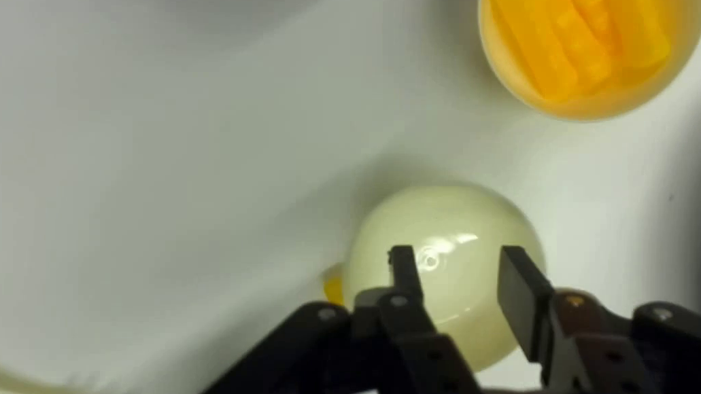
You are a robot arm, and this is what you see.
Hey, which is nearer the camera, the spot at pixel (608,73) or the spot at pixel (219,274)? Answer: Going with the spot at pixel (608,73).
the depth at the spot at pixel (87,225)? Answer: Estimated at 23.4 centimetres.
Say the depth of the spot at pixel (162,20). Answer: Approximately 21.8 centimetres.
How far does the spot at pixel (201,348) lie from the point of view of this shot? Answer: Approximately 24.2 centimetres.
